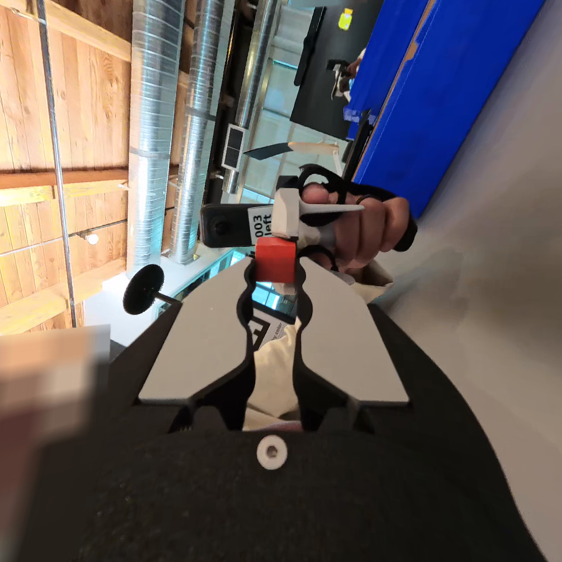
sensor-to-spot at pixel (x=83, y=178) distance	2518 mm.
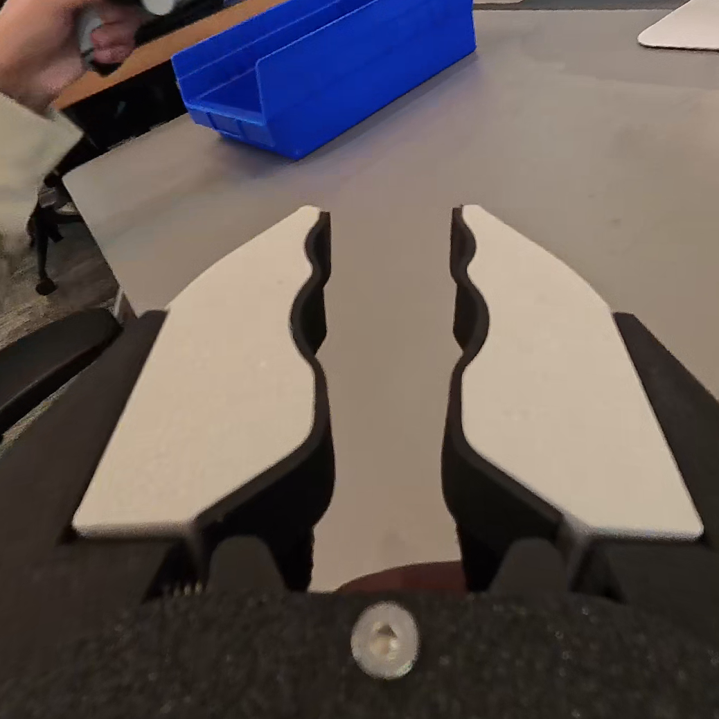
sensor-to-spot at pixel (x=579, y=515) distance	66 mm.
